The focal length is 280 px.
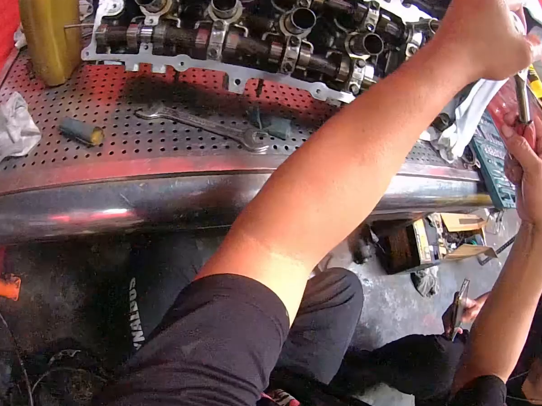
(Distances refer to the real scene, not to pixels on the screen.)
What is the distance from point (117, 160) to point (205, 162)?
0.109 m

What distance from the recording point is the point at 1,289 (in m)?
0.589

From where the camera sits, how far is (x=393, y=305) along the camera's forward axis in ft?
3.449

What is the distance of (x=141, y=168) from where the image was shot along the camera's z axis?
0.298 metres

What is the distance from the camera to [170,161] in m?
0.313

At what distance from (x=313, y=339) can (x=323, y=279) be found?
140 millimetres

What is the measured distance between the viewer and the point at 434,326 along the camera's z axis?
1.044 metres

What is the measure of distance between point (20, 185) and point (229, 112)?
0.991 feet

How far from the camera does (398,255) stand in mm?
1048

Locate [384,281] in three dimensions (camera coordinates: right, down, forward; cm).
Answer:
(48.8, 32.4, 108.5)

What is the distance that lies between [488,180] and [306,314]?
1.777 feet

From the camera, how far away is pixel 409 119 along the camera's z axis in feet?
0.595

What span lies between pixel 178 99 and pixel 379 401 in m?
1.179

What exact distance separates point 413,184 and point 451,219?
0.943 m

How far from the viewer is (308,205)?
19.9cm

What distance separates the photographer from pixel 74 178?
0.267 meters

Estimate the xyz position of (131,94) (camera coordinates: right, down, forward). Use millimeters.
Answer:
(-201, -166, 353)

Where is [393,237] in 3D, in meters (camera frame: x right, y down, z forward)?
(0.492, 0.128, 1.033)
